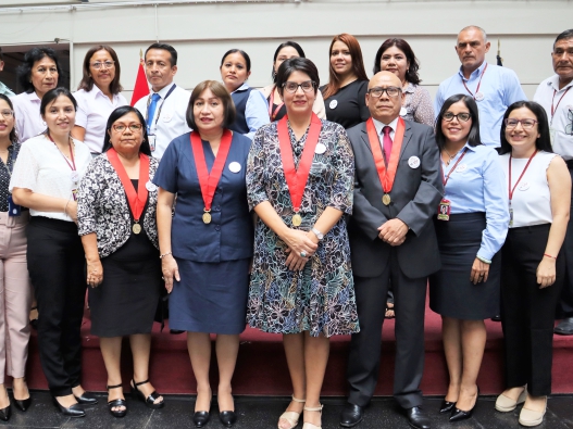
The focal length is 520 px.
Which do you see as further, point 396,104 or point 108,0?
point 108,0

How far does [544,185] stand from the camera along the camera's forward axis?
8.57ft

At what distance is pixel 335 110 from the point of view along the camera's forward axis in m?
3.03

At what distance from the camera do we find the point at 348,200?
2.36 metres

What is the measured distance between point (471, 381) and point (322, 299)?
3.19ft

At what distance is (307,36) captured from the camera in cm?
663

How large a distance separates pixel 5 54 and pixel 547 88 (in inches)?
297

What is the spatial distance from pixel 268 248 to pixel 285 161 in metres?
0.40

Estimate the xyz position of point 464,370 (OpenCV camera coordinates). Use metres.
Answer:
(0.92, 0.81, 2.74)

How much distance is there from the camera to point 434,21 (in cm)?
663

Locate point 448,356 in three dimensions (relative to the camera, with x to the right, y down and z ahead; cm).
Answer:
(85, 75, 279)

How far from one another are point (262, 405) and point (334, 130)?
1.53m

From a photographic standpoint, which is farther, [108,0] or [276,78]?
[108,0]

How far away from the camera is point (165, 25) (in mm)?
6670

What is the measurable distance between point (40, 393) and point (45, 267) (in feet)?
2.87

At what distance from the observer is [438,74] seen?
670 cm

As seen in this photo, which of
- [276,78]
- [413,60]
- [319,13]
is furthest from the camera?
[319,13]

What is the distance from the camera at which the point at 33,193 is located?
2501 millimetres

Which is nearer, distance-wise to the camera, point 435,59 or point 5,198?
point 5,198

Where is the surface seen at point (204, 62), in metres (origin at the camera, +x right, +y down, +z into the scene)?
(-1.07, -1.99, 6.73)

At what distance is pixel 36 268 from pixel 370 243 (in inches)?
65.7

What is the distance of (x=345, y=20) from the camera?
661 cm

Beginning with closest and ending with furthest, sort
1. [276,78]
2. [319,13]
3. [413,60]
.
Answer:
[276,78]
[413,60]
[319,13]
